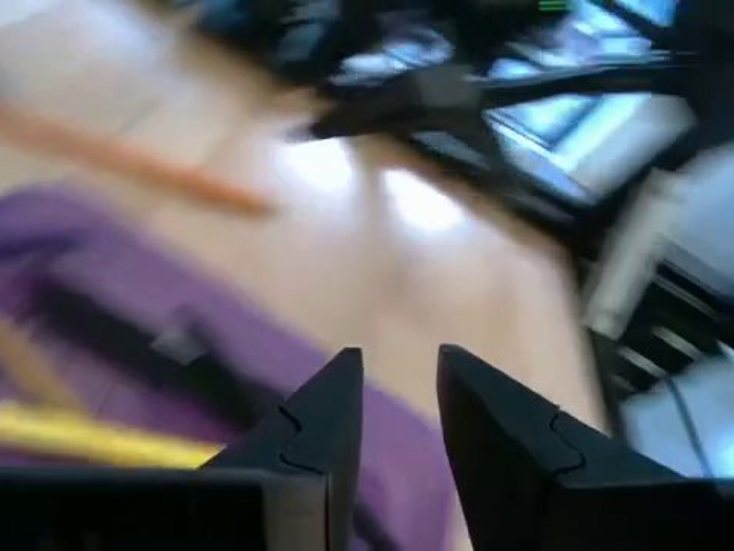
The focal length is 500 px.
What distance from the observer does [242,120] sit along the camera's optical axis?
0.367m

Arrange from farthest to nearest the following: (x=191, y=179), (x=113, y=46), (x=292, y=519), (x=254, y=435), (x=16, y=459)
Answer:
(x=113, y=46), (x=191, y=179), (x=16, y=459), (x=254, y=435), (x=292, y=519)

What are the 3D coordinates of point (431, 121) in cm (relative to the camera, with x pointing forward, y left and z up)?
(22.9, -2.9, 7.0)

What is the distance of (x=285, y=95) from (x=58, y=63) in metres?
0.175

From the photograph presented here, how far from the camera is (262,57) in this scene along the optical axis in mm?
424

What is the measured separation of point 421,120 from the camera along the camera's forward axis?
0.231 meters

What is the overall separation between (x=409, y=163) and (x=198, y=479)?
45.0 centimetres

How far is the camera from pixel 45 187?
240mm

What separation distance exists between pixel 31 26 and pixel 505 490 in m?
0.389

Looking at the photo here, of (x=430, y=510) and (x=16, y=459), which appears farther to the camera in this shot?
(x=430, y=510)

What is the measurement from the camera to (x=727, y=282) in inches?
22.86

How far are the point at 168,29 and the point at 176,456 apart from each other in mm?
350

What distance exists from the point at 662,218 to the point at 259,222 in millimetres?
365

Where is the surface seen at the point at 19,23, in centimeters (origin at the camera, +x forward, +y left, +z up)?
(30.4, 22.5, 16.2)

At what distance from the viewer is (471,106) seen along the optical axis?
0.228m

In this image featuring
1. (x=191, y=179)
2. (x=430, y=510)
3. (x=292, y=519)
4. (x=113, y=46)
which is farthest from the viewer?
(x=113, y=46)

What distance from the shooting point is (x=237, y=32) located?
1.357 feet

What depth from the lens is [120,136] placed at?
11.41 inches

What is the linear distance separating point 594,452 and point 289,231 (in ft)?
0.889

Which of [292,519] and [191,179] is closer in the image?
[292,519]

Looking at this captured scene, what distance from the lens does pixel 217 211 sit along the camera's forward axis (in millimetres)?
294

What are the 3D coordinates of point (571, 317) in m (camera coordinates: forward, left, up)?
(0.442, -0.177, -0.037)

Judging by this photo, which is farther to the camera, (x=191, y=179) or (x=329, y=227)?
(x=329, y=227)
